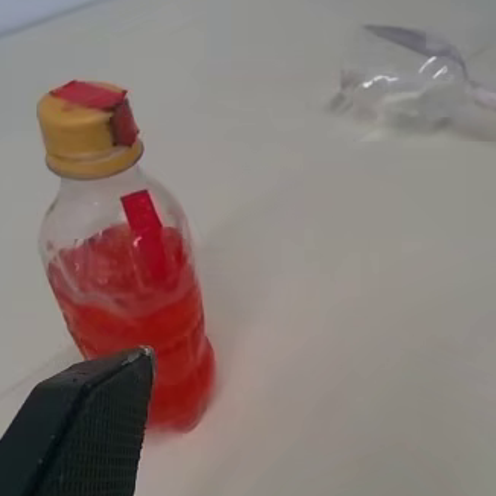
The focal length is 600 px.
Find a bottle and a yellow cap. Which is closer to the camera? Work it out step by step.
Bottle: at (116, 254), depth ≈ 21.0 cm
Yellow cap: at (85, 148), depth ≈ 17.7 cm
Comparison: 17.7 < 21.0
Closer: yellow cap
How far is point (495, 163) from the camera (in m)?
0.437
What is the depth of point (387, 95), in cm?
49.3
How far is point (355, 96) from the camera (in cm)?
50.0
